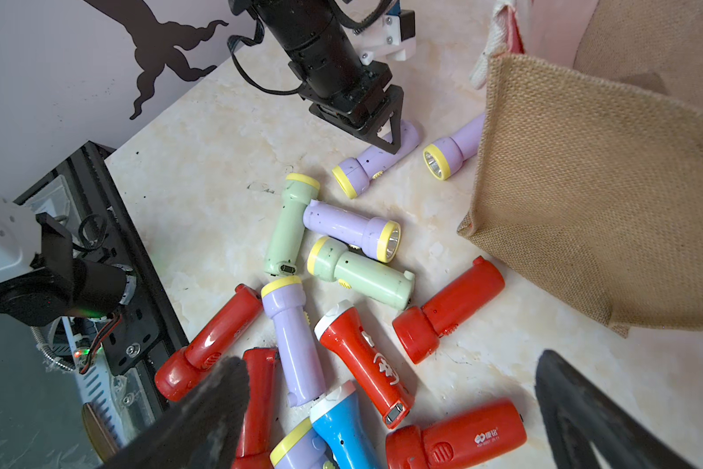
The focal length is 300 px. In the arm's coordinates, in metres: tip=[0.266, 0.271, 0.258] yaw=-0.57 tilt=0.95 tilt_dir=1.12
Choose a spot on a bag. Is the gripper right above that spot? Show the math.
Bag: at (619, 202)
Where the gripper would land: (431, 368)
Offset right in the picture ~ 0.133 m
Offset up in the picture ~ 0.090 m
Picture right, in the arm's axes = (cos(yaw), sin(yaw)) = (cos(-0.57), sin(-0.57)) = (0.842, -0.540)
Picture up, in the arm's axes = (-sin(yaw), cos(yaw)) = (0.540, 0.842)
Move = offset right * picture right + offset up * picture up = 0.133 * (0.842, -0.540) + 0.090 * (0.540, 0.842) = (0.161, 0.004) m
New position = tip + move = (0.266, 0.271) + (0.161, 0.004) = (0.427, 0.275) m
Length of the move = sqrt(0.161**2 + 0.004**2) = 0.161 m
Lined up (within 0.02 m)? 0.161 >= 0.02, so no
